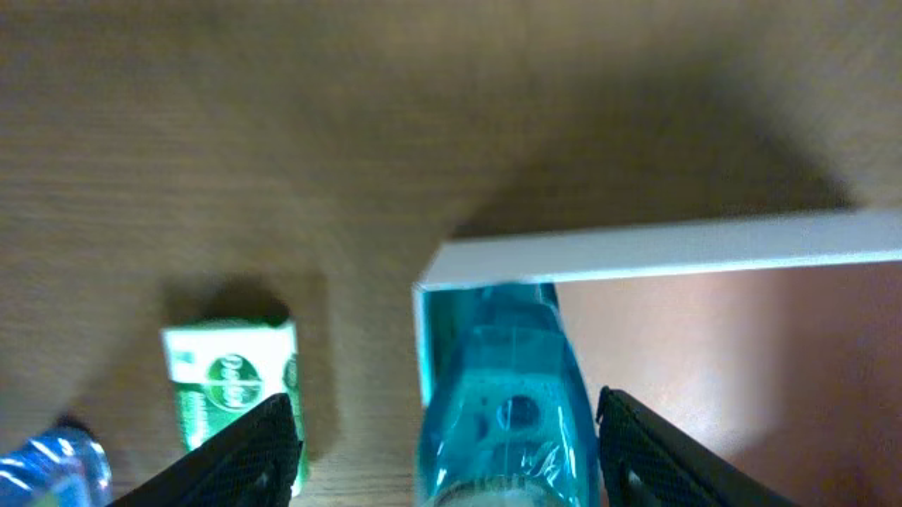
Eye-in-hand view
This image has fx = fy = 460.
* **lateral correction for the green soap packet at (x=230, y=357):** left
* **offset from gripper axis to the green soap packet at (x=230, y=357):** 10.2cm to the left / 6.3cm down
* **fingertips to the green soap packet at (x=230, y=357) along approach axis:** 9.7cm
